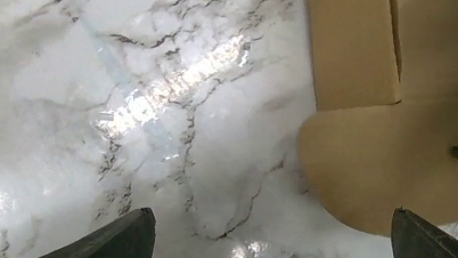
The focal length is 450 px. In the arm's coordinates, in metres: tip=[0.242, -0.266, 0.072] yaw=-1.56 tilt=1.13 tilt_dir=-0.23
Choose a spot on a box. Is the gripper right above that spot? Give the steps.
Box: pixel (435, 32)
Spot straight below the gripper: (216, 228)
Gap right in the picture ≈ 0.073 m
Gap up in the picture ≈ 0.081 m
Picture right, in the arm's axes = (cos(yaw), sin(yaw)) = (cos(-1.56), sin(-1.56)) = (0.011, -1.000)
Picture up, in the arm's axes = (-sin(yaw), cos(yaw)) = (1.000, 0.011)
Move = gap right × picture right + gap up × picture up = 0.073 × (0.011, -1.000) + 0.081 × (1.000, 0.011) = (0.082, -0.072) m
Target = tip + move = (0.242, -0.266) + (0.082, -0.072) = (0.324, -0.338) m
Length of the move = √(0.082² + (-0.072)²) = 0.109 m
Lined up (within 0.02 m)? 0.109 ≥ 0.02, so no
